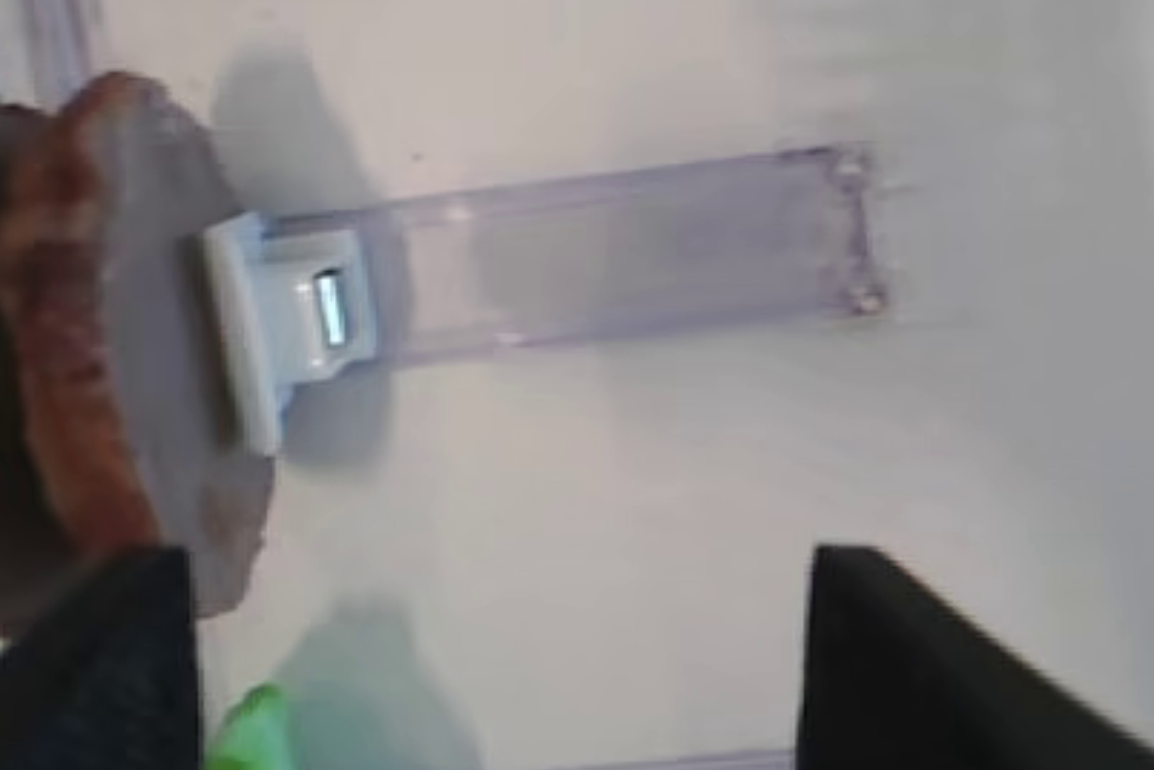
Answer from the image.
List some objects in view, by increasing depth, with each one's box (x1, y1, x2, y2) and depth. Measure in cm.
white plastic clip: [204, 213, 379, 454], 24.6 cm
clear plastic strip: [276, 144, 887, 365], 27.9 cm

